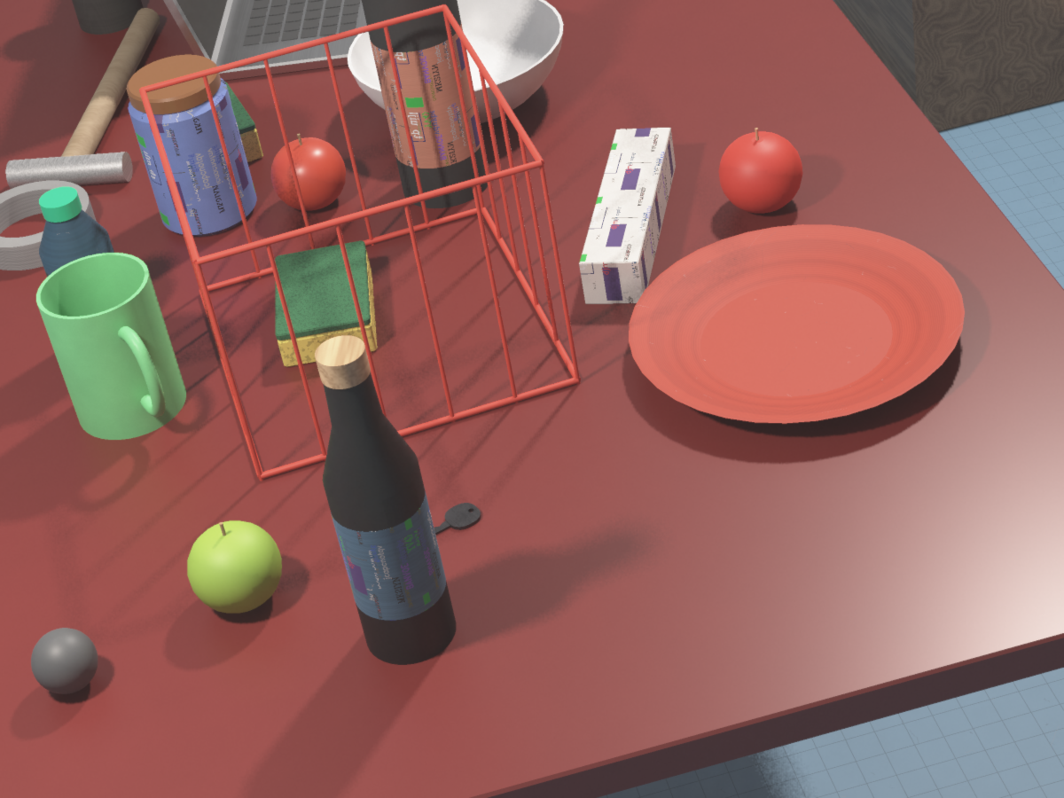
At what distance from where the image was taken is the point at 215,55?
2.029 m

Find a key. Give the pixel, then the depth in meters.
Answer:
(459, 518), 1.454 meters

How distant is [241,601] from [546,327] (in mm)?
358

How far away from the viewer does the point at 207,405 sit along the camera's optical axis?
5.271 feet

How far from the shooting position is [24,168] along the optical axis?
1.892m

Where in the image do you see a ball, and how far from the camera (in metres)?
(64, 661), 1.350 metres

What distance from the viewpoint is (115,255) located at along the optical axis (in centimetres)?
158.2

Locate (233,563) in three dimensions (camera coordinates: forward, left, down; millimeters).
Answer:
(1378, 196, 108)

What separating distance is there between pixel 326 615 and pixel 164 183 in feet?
1.711

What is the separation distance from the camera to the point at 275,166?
1782 millimetres

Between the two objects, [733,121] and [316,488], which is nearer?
[316,488]

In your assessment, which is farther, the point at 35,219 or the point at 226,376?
the point at 35,219

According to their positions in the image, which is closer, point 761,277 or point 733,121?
point 761,277

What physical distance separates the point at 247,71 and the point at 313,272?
0.412m

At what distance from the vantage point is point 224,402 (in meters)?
1.606

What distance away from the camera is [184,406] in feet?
5.282

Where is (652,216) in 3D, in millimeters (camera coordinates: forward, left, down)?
(1663, -95, -144)

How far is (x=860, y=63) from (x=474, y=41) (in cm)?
36.0

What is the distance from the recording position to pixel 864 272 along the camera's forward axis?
1600 mm
